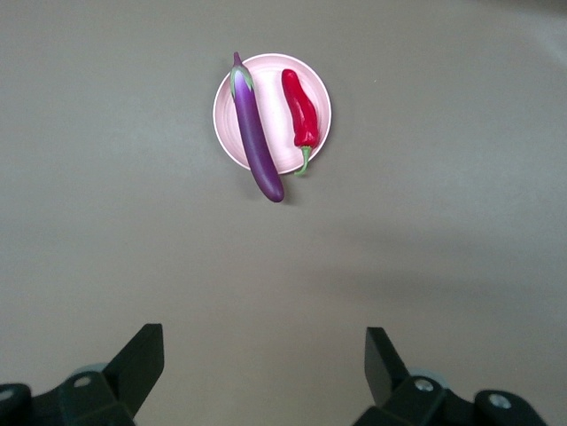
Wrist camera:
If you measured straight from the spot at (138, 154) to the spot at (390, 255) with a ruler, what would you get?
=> 0.487 m
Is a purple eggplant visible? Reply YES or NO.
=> YES
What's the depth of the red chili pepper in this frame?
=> 0.558 m
